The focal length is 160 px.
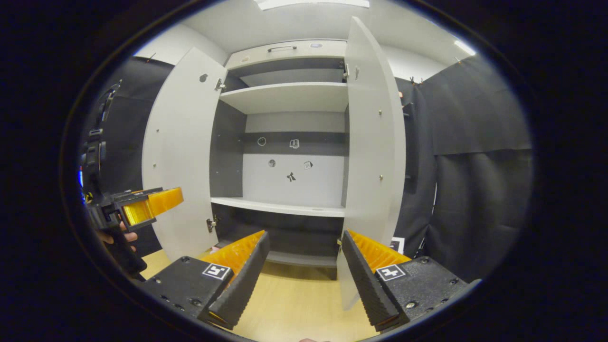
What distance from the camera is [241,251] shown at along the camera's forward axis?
0.101 m

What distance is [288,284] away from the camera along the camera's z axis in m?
0.434

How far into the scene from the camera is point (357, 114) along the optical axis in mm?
304

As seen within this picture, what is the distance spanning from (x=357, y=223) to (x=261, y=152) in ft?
1.926

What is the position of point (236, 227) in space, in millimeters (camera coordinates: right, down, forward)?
(-341, 296, 660)

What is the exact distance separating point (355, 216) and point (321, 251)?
1.163ft

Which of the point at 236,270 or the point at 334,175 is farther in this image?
the point at 334,175

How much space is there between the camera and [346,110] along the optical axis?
580mm

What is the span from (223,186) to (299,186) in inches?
13.61

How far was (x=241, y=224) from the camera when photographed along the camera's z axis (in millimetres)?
707

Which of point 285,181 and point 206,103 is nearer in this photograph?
point 206,103

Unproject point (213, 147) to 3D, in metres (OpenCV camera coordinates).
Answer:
(-0.344, -0.117, 0.493)

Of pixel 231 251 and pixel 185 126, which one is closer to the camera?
pixel 231 251

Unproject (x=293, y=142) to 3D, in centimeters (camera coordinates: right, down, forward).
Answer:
(-5.4, -16.8, 68.9)

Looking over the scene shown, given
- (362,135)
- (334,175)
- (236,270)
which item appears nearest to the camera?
(236,270)

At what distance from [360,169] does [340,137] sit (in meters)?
0.406

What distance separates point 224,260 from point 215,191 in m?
0.529

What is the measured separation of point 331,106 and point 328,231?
64.8cm

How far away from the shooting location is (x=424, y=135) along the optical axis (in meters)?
0.813

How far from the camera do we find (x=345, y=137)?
621 millimetres

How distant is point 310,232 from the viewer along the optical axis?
69.3cm

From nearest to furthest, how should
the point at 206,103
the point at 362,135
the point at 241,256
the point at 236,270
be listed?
the point at 236,270 → the point at 241,256 → the point at 362,135 → the point at 206,103

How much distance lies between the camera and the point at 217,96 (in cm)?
42.9
